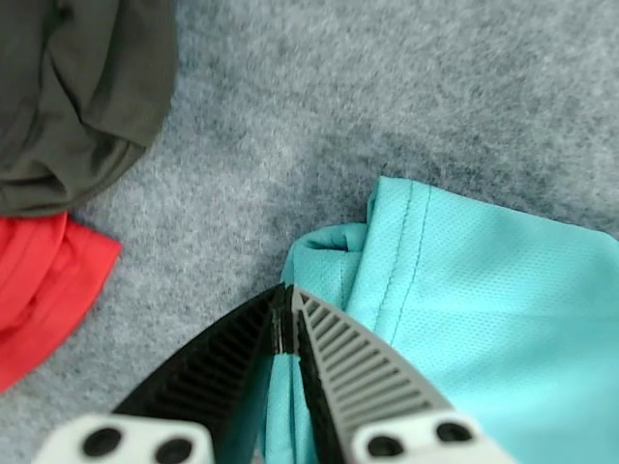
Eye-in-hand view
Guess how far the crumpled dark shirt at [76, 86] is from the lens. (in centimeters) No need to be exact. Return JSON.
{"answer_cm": 14}

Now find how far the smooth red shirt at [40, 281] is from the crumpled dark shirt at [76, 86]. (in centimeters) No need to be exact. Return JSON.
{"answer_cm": 8}

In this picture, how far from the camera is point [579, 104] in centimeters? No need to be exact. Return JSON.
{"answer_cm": 15}

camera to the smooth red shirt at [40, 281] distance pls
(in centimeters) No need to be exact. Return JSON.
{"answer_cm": 17}

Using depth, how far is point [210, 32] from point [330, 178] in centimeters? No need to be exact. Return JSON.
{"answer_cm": 6}

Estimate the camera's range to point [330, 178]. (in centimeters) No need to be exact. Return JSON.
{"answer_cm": 16}

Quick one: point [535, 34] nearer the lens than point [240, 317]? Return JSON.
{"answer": false}

